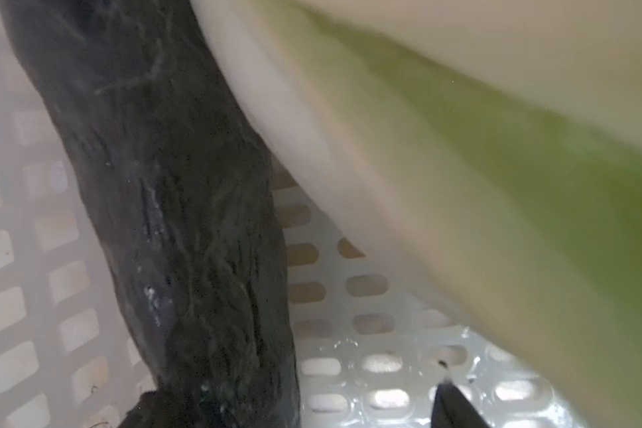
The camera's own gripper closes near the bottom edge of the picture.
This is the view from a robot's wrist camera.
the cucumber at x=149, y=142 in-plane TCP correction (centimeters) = 2 to the left, 6 up
